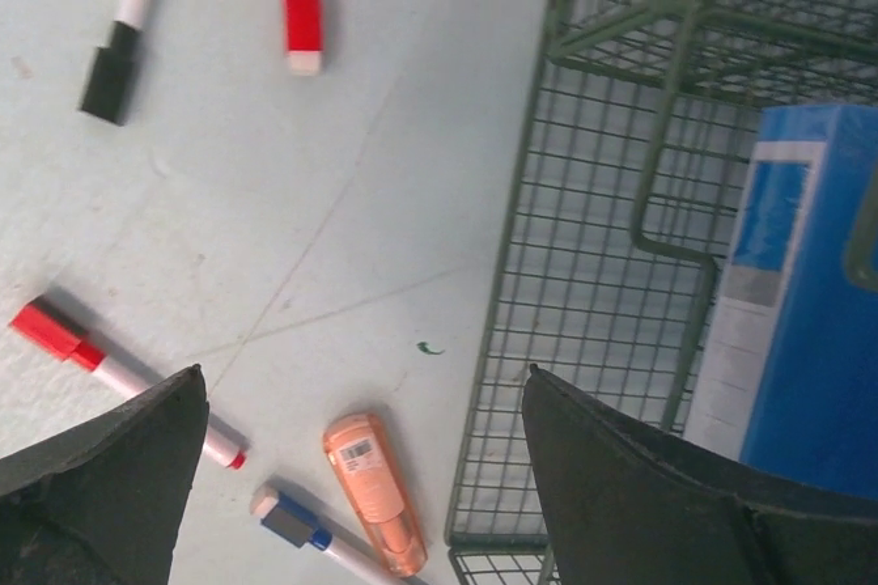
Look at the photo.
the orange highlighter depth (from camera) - 24 cm
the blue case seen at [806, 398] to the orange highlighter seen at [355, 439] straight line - 16 cm
